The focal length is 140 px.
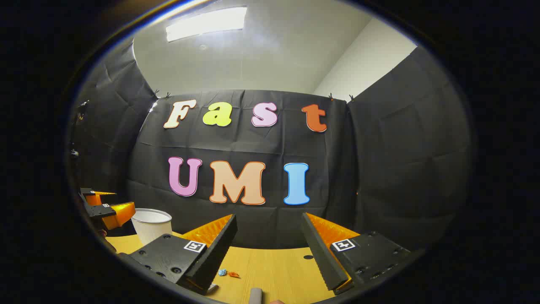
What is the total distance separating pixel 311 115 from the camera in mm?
1073

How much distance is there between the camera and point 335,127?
1.033 meters

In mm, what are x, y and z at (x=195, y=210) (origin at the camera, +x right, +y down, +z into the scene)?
(-481, 395, 698)

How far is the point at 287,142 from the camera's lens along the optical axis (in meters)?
0.936

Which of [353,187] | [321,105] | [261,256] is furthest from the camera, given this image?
[321,105]

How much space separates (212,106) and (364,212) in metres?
1.526

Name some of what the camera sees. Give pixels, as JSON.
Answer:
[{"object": "white plaster ceiling", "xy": [261, 63]}, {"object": "light wooden desktop", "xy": [278, 270]}, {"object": "rectangular fluorescent light panel", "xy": [207, 23]}]

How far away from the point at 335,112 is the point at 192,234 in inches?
52.94

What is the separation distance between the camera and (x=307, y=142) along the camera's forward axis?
0.955 meters

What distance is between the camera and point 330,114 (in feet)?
3.651

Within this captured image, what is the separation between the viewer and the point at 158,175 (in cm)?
73.4

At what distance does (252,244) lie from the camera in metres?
0.670

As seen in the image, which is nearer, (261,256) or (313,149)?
(261,256)

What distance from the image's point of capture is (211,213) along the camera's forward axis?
27.84 inches

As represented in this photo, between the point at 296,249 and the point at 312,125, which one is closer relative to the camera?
the point at 296,249

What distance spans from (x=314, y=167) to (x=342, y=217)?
0.463 m

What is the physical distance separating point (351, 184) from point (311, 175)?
0.345 meters

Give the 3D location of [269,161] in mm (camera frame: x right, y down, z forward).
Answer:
(-9, 49, 868)
